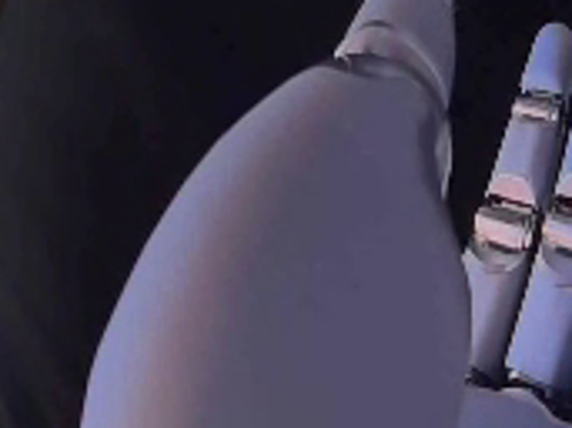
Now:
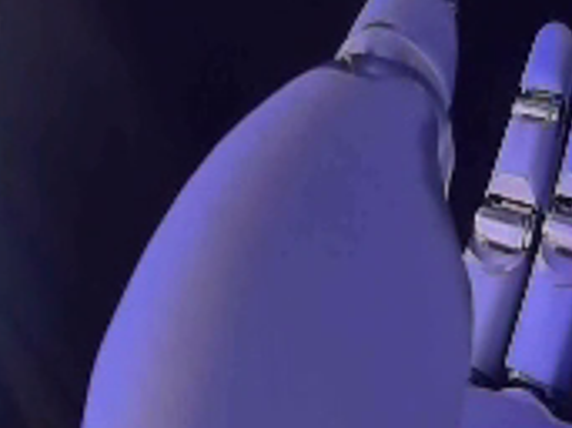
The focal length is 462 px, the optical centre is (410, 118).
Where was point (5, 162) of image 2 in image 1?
[19, 144]
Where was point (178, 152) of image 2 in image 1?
[195, 136]
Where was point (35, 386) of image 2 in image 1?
[46, 366]
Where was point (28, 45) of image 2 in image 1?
[43, 28]
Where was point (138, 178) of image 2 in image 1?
[154, 162]
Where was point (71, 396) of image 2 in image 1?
[83, 376]
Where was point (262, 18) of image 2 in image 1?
[280, 6]
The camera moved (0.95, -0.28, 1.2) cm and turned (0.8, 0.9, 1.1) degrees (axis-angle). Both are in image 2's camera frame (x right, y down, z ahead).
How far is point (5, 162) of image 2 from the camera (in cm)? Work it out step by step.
Same point in image 1: (19, 144)
Lens distortion: too large to triangulate
Estimated depth ≈ 71.7 cm
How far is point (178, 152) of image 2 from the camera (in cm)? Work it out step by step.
Same point in image 1: (195, 136)
Lens distortion: too large to triangulate
Estimated depth ≈ 61.5 cm
